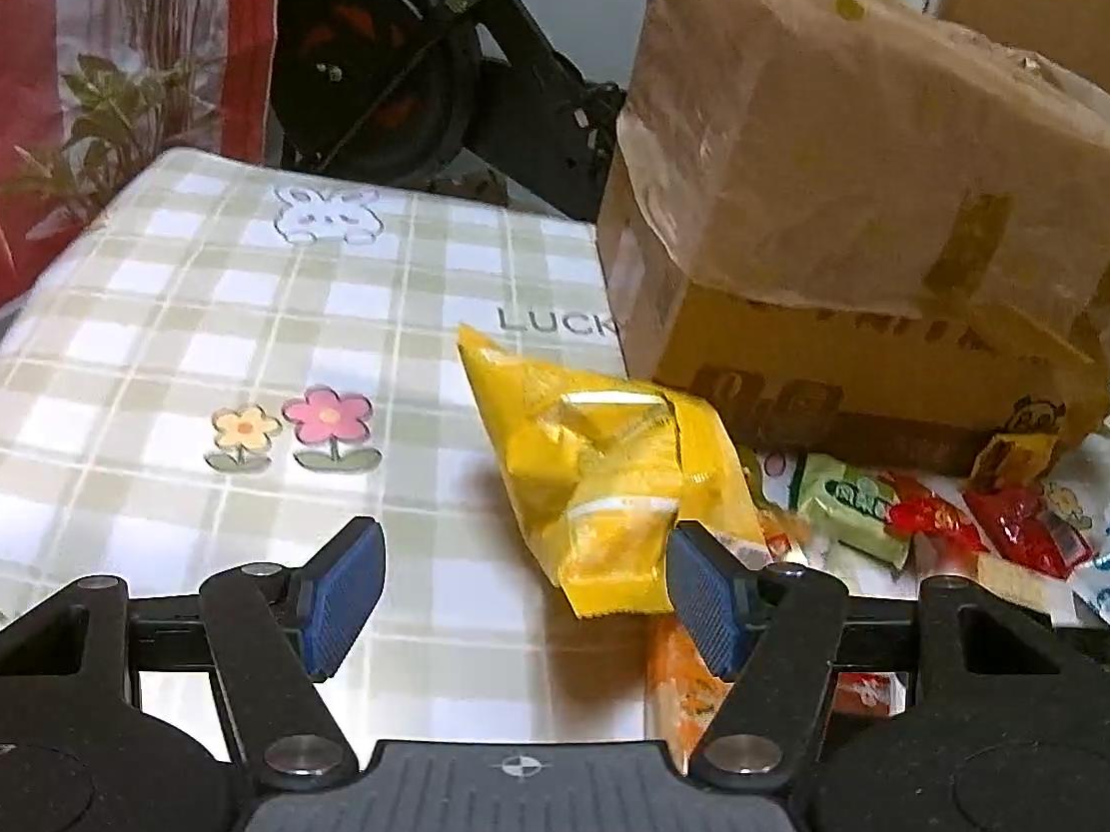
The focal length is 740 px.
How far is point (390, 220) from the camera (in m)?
0.486
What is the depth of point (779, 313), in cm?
31.3
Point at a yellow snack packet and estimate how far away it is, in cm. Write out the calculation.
Position in the image: (601, 459)
Edge pixels: (507, 489), (716, 415)
Size in the image = √((716 - 507)² + (489 - 415)²) = 222 px
True size ≈ 8.0 cm
Depth = focal length × true size / size in the image = 740 × 8.0 / 222 = 26.7 cm
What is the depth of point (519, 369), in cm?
27.3
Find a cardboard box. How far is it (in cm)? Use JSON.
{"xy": [885, 234], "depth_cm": 28.6}
